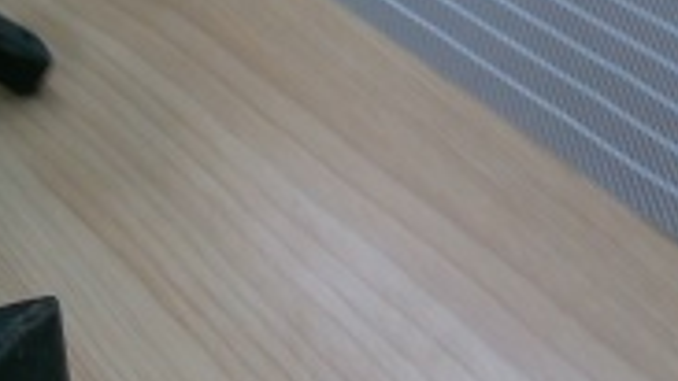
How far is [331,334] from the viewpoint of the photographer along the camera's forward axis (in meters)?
0.21

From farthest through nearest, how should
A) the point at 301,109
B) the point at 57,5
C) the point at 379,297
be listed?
the point at 57,5, the point at 301,109, the point at 379,297

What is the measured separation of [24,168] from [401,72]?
0.412ft

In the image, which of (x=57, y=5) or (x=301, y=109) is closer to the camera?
(x=301, y=109)

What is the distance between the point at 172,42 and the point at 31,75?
48mm

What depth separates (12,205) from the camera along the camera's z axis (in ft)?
0.85

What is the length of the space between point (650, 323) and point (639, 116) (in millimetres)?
69

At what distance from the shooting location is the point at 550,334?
0.20 metres

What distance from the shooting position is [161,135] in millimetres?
267

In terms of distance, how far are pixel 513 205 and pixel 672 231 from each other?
0.04 meters

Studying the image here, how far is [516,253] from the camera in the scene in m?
0.22

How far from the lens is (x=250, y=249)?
0.23 metres

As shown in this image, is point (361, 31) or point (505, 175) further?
point (361, 31)

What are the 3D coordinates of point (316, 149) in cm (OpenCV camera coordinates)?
(-0.6, -1.2, 25.2)

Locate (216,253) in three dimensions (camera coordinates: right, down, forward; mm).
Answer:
(-35, 19, 235)

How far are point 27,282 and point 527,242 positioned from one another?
145mm

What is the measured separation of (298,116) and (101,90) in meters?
0.07

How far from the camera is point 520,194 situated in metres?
0.23

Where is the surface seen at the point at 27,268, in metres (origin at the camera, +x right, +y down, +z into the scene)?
(-0.091, 0.024, 0.243)

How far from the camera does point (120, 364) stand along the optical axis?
8.57 inches

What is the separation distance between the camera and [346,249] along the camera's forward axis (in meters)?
0.23

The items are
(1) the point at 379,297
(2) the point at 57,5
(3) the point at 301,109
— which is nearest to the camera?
(1) the point at 379,297
